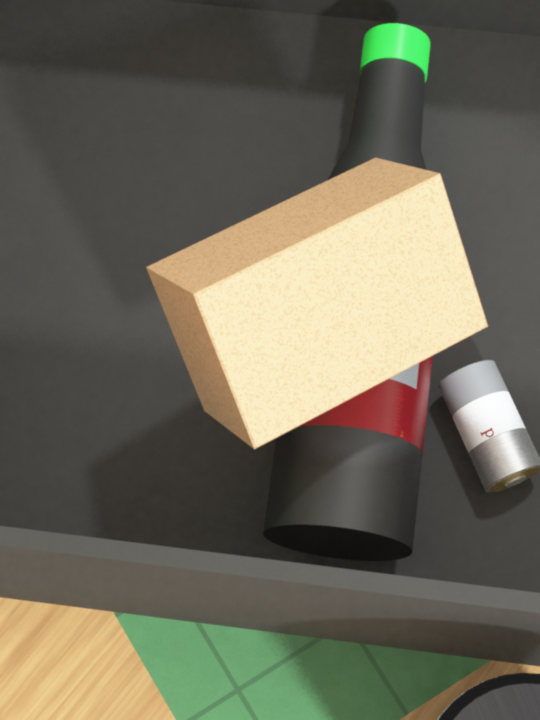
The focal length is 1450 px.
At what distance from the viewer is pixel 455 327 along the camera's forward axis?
538mm

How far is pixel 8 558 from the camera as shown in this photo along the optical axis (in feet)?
1.700

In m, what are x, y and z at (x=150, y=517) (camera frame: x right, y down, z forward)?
(-0.051, 0.067, 0.616)

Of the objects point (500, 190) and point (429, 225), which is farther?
point (500, 190)

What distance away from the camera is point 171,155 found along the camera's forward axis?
673 mm

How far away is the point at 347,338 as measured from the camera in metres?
0.521

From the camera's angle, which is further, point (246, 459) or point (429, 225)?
point (246, 459)

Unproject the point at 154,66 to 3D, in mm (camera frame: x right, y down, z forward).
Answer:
(-55, -139, 688)

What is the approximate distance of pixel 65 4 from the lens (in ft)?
2.301

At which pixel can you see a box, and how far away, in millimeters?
[319,297], 513 millimeters

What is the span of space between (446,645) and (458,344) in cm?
13.6

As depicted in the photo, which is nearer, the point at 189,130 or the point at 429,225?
the point at 429,225

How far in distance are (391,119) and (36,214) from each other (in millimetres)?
169

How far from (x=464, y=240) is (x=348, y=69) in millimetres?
102

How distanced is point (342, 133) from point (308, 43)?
50mm

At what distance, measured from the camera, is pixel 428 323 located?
20.97 inches

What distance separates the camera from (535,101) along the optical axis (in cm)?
67.5

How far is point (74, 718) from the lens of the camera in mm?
593
